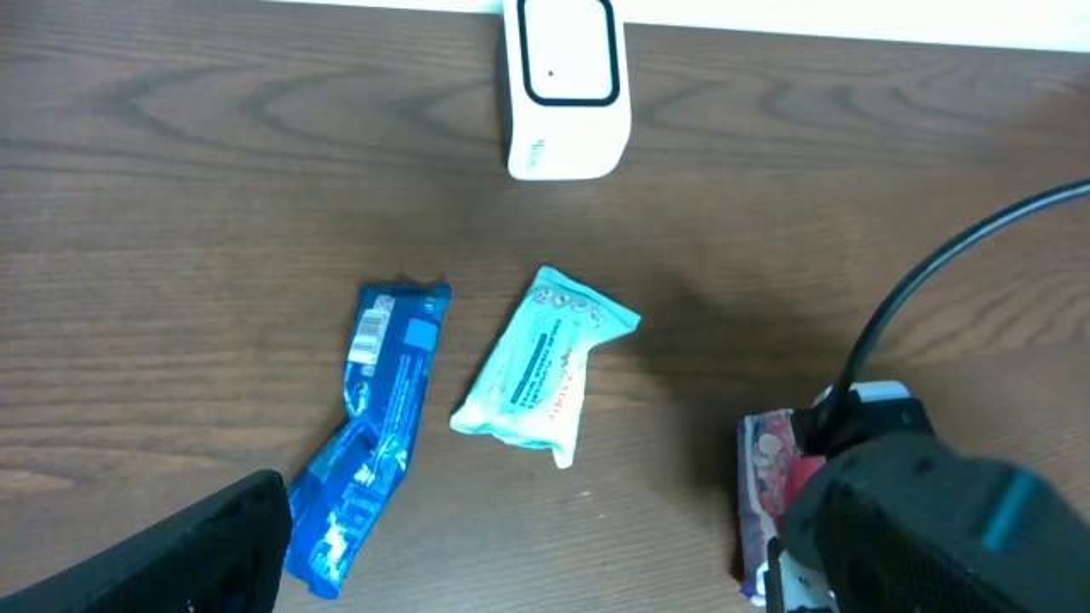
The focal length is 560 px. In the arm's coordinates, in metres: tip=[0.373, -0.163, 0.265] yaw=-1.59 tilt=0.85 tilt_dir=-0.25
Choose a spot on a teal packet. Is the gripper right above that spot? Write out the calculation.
Teal packet: pixel (523, 401)
Spot straight below the gripper: (433, 514)
Offset right in the image ≈ 0.048 m
Offset up in the image ≈ 0.067 m
Image right, in the arm's axes = (cos(yaw), sin(yaw)) = (cos(-1.59), sin(-1.59)) = (-0.019, -1.000)
Image up, in the arm's axes = (-sin(yaw), cos(yaw)) = (1.000, -0.019)
Move = offset right * image right + offset up * image up = 0.048 * (-0.019, -1.000) + 0.067 * (1.000, -0.019) = (0.066, -0.049) m
Goal = tip + move = (0.373, -0.163) + (0.066, -0.049) = (0.439, -0.212) m
Length of the move = sqrt(0.066^2 + (-0.049)^2) = 0.082 m
Lined up (within 0.02 m)? 0.082 >= 0.02, so no
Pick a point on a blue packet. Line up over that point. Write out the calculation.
Blue packet: pixel (343, 491)
Spot straight below the gripper: (433, 514)
Offset right in the image ≈ -0.052 m
Offset up in the image ≈ 0.011 m
Image right, in the arm's axes = (cos(yaw), sin(yaw)) = (cos(-1.59), sin(-1.59)) = (-0.019, -1.000)
Image up, in the arm's axes = (-sin(yaw), cos(yaw)) = (1.000, -0.019)
Move = offset right * image right + offset up * image up = -0.052 * (-0.019, -1.000) + 0.011 * (1.000, -0.019) = (0.012, 0.052) m
Goal = tip + move = (0.373, -0.163) + (0.012, 0.052) = (0.385, -0.111) m
Length of the move = sqrt(0.012^2 + 0.052^2) = 0.053 m
Lined up already (within 0.02 m)? 0.053 >= 0.02, so no
